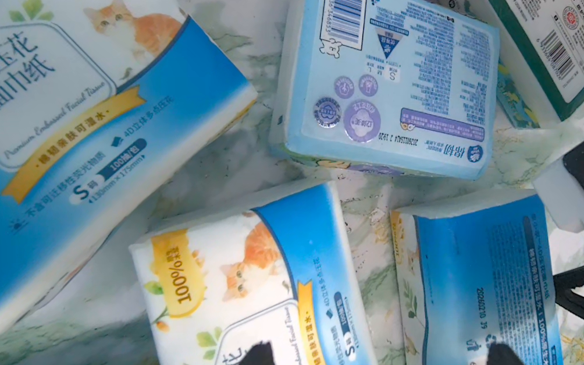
From where the picture was taken, the white-orange pack @ 255,300 is about nineteen centimetres away.
The actual distance between the white-orange pack @ 255,300 and the spot at pixel 48,144 is close to ten centimetres.
Measured from the camera, the spot at pixel 433,127 is twenty-two centimetres away.
The camera is separated from the spot at pixel 48,144 by sixteen centimetres.
The spot at pixel 164,91 lies at roughly seventeen centimetres from the camera.
